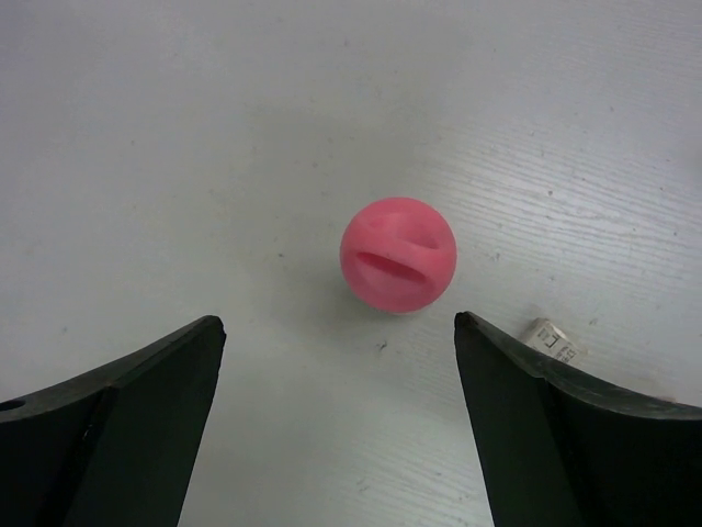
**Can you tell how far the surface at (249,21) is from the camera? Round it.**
Close to 12 inches.

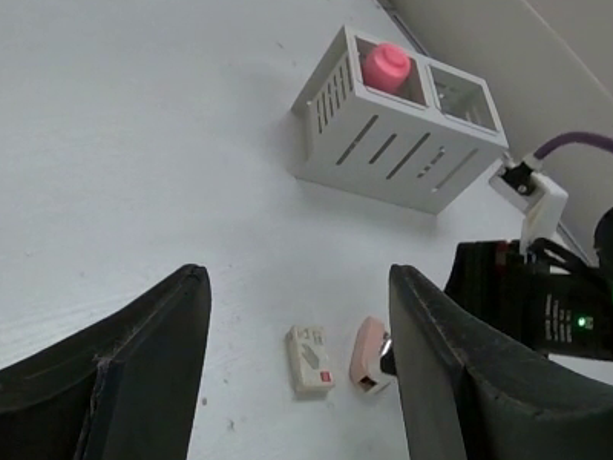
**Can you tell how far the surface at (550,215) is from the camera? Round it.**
Close to 16 inches.

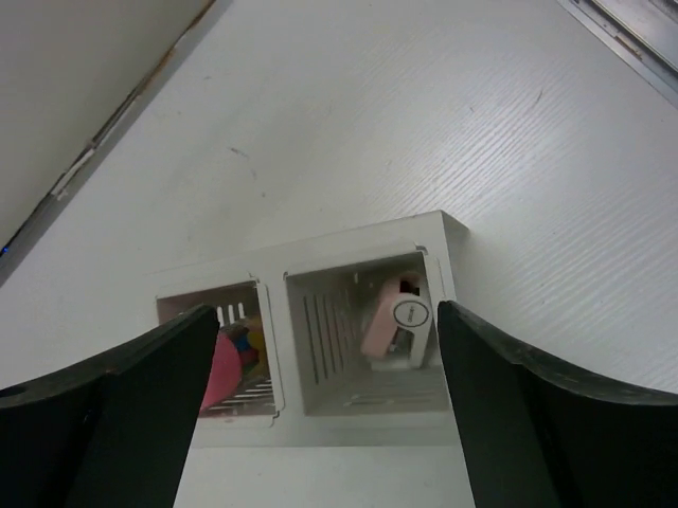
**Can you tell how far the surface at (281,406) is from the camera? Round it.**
Close to 9 inches.

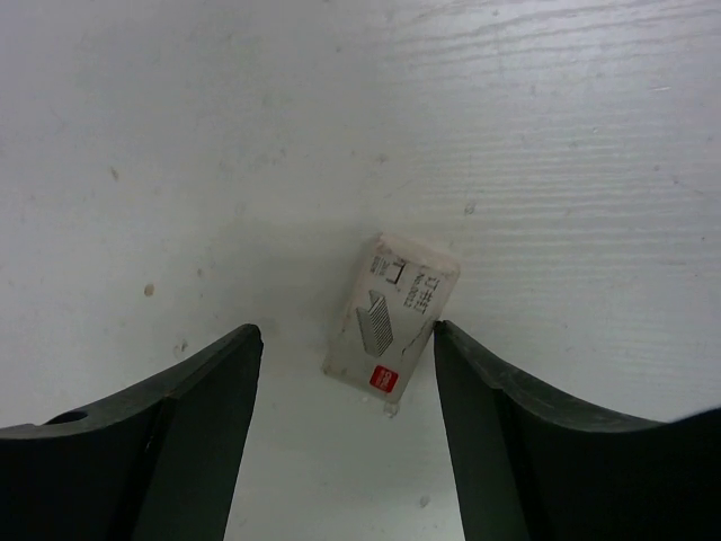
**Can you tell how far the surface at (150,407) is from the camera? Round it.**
Close to 3 inches.

